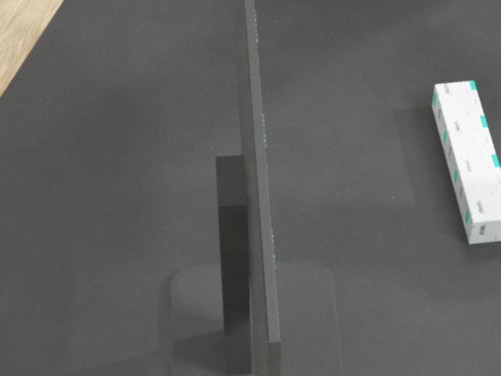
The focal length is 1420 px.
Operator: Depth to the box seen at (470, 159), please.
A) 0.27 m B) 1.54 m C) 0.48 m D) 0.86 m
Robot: B
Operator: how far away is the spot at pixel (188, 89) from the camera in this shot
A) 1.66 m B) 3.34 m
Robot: A
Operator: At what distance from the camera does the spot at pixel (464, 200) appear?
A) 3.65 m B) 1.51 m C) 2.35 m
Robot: B
